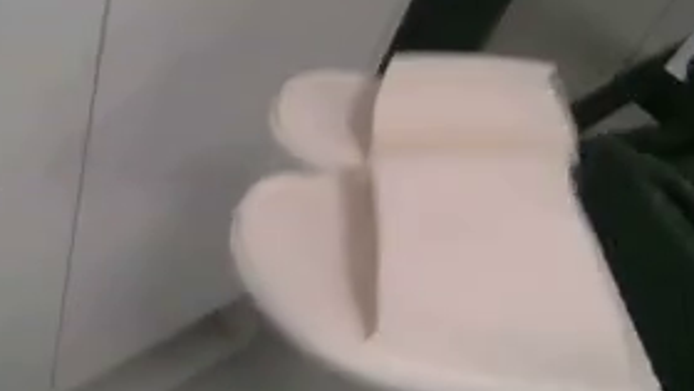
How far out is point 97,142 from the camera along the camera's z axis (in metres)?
0.44

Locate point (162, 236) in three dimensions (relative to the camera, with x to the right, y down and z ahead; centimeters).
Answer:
(-13.2, 2.9, 55.6)

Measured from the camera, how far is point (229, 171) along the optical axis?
57.5 centimetres

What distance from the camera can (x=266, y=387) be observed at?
3.142ft

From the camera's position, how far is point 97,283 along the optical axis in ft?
1.73

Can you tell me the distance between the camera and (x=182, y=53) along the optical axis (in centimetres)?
45.6

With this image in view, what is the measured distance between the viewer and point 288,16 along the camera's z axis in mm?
519

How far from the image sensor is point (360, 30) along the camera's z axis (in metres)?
0.60

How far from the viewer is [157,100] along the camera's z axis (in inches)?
18.25

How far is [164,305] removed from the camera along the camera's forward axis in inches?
24.59
